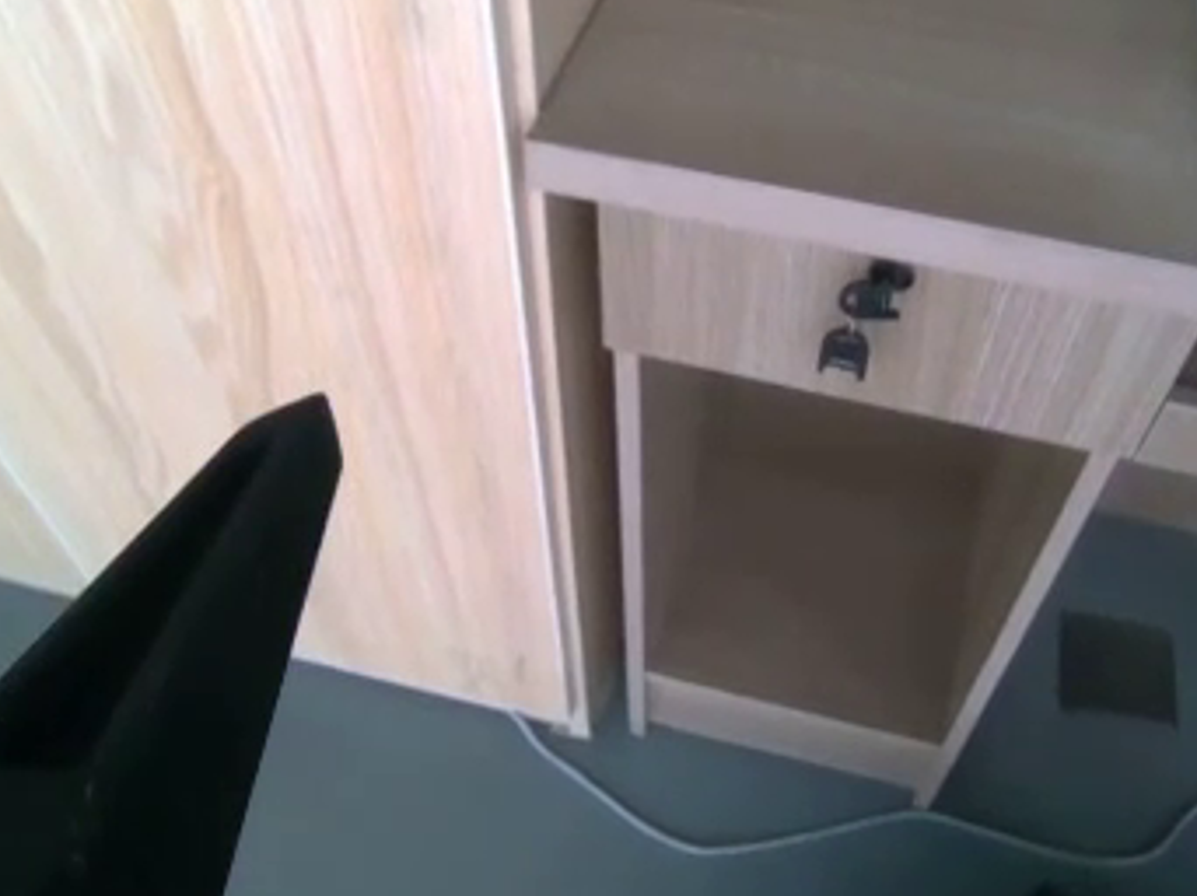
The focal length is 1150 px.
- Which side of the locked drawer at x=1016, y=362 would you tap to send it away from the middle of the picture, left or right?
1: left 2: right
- 1
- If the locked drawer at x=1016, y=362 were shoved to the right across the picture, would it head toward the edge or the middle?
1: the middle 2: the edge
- 2
